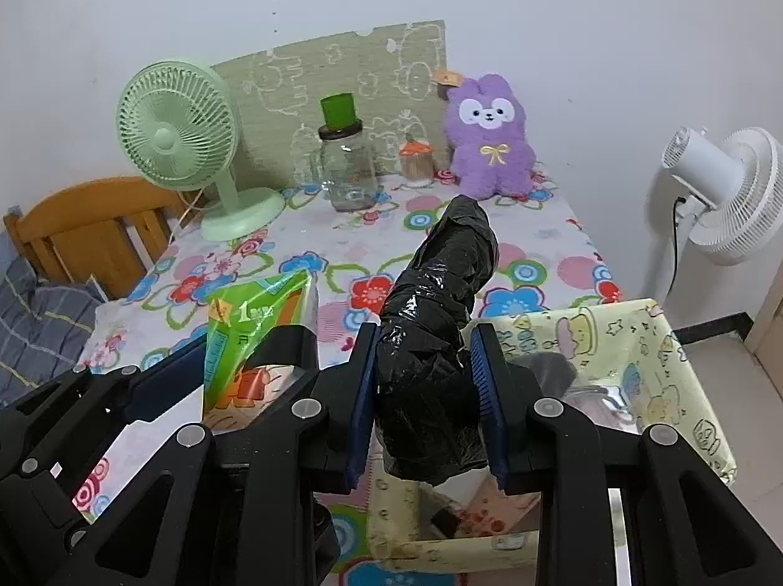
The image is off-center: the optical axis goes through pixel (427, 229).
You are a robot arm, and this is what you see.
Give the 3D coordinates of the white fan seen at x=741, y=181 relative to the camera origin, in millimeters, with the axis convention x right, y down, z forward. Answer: (583, -106, 525)
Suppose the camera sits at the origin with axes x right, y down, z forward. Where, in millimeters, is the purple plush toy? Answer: (96, -191, 590)
